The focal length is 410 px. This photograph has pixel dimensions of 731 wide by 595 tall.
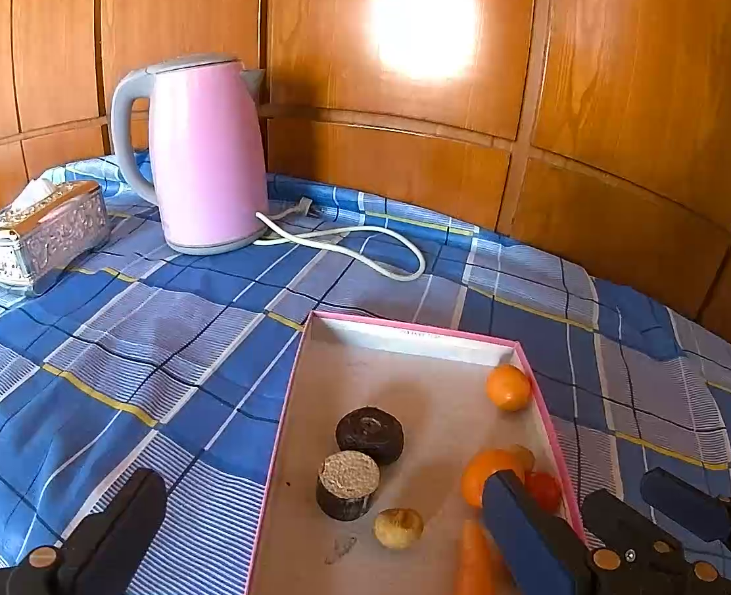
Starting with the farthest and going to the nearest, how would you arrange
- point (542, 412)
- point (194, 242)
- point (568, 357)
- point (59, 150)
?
point (59, 150) → point (194, 242) → point (568, 357) → point (542, 412)

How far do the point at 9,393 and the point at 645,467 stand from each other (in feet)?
1.867

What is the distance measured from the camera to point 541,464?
0.252 meters

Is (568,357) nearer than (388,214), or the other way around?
(568,357)

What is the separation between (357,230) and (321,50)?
275mm

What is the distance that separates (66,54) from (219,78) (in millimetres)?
580

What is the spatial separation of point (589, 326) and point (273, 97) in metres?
0.541

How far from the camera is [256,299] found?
0.393m

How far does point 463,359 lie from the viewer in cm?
34.4

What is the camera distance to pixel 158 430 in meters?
0.244

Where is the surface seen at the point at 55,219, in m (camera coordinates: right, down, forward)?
(-0.377, -0.113, 0.389)

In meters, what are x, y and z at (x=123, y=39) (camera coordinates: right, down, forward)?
(-0.421, -0.506, 0.540)

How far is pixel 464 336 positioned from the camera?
0.339 metres

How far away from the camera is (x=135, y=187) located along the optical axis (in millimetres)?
455

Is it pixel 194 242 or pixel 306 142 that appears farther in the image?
pixel 306 142

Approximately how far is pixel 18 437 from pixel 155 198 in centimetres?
34.9

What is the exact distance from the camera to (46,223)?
375 millimetres

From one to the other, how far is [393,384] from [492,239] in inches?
13.43

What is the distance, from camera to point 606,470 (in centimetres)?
26.4

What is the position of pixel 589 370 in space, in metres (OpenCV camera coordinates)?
(0.237, 0.067, 0.373)

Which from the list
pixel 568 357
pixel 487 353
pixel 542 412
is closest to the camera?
pixel 542 412

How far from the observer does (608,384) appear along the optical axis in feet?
1.177

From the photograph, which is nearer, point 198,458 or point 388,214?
point 198,458
